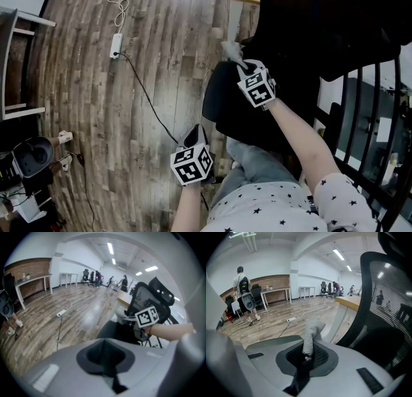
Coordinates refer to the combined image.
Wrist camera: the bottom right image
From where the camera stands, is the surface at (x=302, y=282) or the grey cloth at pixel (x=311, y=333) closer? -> The grey cloth at pixel (x=311, y=333)
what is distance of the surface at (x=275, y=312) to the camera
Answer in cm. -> 154.8 centimeters
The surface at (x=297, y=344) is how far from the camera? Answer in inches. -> 3.0 inches
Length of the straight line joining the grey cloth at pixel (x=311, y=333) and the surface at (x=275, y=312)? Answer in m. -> 1.866 meters
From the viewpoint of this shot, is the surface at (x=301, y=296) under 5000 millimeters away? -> Yep
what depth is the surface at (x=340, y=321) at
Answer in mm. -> 269 millimeters
